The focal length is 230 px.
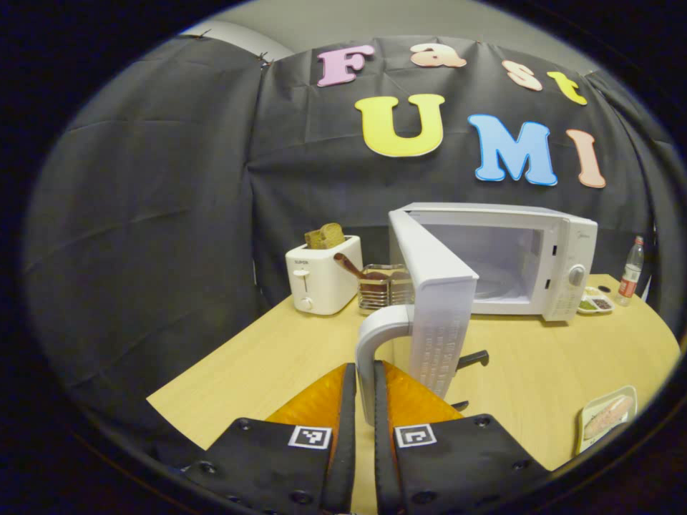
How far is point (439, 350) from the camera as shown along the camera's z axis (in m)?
0.11

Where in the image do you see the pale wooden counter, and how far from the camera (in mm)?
(263, 365), 367 mm

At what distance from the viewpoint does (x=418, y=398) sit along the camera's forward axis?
0.292 feet

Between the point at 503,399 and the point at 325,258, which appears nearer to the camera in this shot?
the point at 503,399

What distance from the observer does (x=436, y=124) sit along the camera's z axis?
673mm

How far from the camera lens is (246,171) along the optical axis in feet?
2.81

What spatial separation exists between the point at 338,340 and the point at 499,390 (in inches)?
12.81

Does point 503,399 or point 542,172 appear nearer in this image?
point 503,399

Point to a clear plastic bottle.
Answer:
[630,260]

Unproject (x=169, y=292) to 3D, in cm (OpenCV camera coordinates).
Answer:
(-56.9, 12.0, 57.4)

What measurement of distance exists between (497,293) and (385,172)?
608mm

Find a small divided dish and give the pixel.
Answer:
(595, 302)

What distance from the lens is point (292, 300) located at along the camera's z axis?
649mm

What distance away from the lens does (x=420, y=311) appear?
10.6 centimetres

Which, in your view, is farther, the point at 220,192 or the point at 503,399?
the point at 220,192

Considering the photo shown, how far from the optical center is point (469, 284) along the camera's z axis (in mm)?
97

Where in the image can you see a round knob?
(577, 274)

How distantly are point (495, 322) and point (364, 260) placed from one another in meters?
0.57

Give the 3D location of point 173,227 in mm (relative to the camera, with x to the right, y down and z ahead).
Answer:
(-560, -115, 592)

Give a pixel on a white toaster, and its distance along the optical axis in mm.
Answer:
[323, 276], 515 mm

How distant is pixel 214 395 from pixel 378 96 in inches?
45.32

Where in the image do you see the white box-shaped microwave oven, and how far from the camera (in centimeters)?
(512,260), 46.0 centimeters

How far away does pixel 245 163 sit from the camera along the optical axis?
2.775 feet
